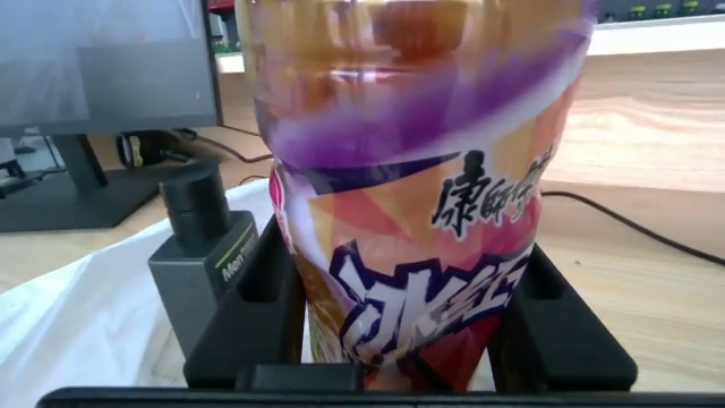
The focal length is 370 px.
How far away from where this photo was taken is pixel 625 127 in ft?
1.252

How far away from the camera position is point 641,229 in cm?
32.3

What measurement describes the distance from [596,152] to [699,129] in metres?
0.087

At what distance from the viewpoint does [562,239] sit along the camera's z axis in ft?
1.055

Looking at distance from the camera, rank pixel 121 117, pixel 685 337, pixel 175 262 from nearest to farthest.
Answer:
pixel 175 262
pixel 685 337
pixel 121 117

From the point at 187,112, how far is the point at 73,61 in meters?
0.145

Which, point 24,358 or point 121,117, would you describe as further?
point 121,117

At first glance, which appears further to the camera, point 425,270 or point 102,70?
point 102,70

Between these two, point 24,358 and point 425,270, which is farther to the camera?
point 24,358

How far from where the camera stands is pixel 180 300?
0.606 feet

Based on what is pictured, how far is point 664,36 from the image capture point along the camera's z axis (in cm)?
26.5

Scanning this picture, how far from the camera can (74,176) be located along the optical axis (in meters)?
0.504

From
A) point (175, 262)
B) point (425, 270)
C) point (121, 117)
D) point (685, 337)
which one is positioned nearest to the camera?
point (425, 270)

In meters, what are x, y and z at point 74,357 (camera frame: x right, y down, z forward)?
(-0.158, 0.085, 0.202)

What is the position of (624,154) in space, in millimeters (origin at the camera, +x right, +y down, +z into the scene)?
(283, -53, 392)

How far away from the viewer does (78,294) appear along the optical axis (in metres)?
0.205

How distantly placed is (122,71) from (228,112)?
148 millimetres

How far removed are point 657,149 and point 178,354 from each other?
1.553 ft

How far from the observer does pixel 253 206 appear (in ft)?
0.922

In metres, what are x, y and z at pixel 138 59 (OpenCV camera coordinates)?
(-0.246, -0.160, 0.405)

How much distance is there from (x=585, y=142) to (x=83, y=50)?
0.569 metres

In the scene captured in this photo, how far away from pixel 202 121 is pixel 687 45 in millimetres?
445

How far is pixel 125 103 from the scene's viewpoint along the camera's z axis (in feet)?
1.384
